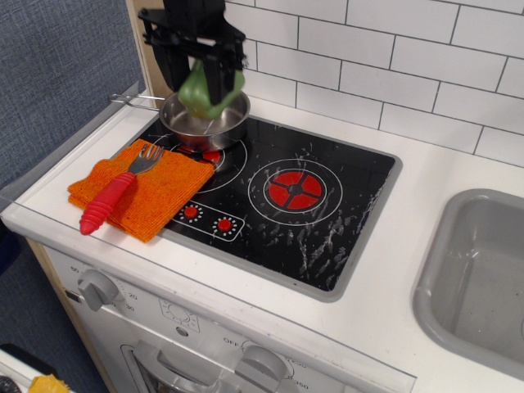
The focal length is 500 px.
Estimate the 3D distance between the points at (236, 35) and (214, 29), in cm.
2.0
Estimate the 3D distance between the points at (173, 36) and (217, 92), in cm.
6.1
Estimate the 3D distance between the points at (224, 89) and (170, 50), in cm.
5.6
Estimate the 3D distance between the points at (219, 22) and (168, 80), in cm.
7.6
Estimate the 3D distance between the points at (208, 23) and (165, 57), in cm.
5.0
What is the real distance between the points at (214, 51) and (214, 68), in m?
0.013
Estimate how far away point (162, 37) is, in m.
0.419
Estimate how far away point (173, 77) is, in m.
0.445
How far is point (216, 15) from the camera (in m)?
0.408
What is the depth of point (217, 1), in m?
0.402
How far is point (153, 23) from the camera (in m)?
0.410
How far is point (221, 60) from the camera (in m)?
0.399
